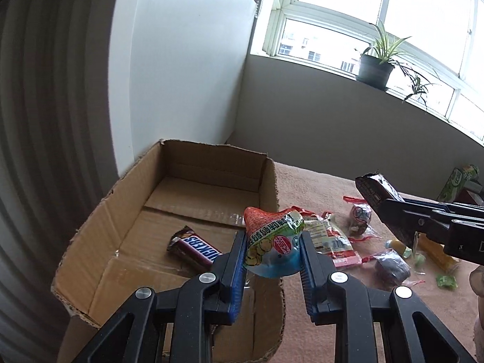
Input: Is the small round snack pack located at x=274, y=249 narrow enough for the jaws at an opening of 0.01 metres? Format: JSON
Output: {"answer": false}
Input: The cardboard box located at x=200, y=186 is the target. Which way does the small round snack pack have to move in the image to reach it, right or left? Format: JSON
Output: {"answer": "left"}
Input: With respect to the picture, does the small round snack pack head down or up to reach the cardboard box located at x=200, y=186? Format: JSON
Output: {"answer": "up"}
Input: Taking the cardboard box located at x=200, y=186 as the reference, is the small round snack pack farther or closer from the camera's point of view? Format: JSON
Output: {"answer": "closer"}
